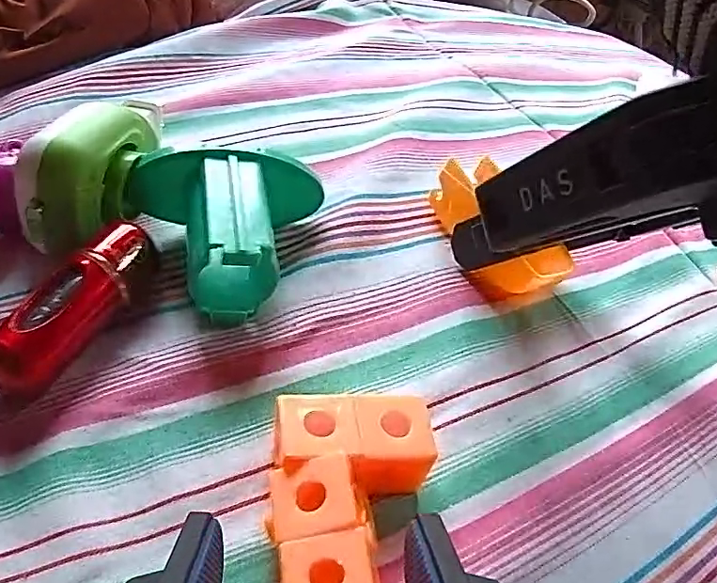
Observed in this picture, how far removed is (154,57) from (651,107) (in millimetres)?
309

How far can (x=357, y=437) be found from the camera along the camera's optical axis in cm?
13.5

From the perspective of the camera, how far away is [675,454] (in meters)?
0.17

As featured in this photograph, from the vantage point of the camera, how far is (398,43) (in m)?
0.39

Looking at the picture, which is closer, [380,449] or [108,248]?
[380,449]

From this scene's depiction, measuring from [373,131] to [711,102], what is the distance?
0.22 m

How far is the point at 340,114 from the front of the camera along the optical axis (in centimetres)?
30.4

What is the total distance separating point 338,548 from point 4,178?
17.4 centimetres

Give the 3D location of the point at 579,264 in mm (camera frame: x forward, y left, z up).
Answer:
(234, -94, 13)

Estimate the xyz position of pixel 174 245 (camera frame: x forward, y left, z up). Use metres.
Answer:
(0.212, 0.070, 0.018)

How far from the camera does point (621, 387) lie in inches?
7.30

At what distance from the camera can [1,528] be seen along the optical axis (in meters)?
0.12

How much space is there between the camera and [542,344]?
19.6 centimetres

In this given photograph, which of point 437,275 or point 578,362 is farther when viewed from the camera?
point 437,275

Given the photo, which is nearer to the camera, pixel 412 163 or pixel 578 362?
pixel 578 362

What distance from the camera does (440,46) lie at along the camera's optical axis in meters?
0.41

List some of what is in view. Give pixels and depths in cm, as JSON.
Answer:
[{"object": "green stand", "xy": [226, 224], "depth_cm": 17.4}, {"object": "light green toy", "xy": [76, 172], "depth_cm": 17.5}, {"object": "red bottle", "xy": [67, 308], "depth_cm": 15.7}]

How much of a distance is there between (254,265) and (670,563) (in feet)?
0.50
